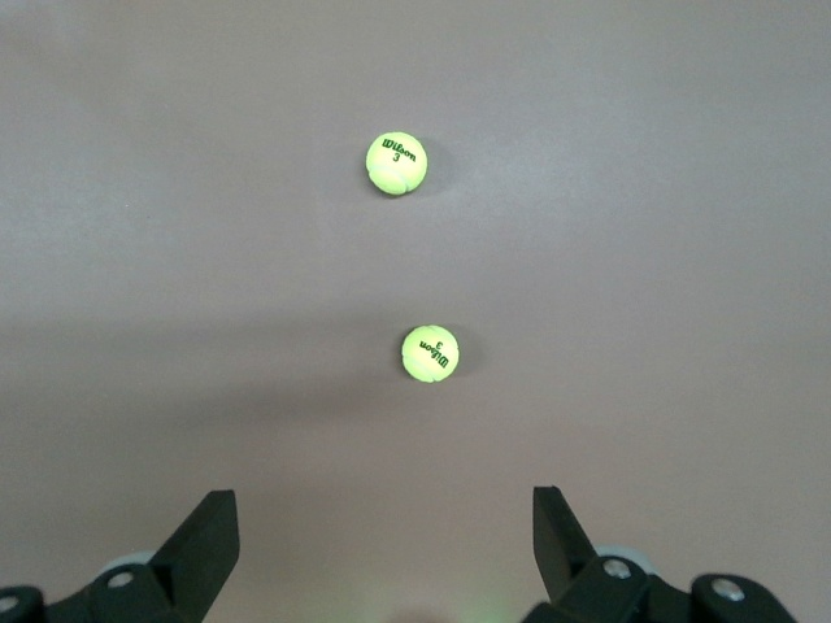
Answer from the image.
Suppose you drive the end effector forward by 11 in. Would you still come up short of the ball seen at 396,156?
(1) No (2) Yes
(2)
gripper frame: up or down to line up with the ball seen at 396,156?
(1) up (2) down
(1)
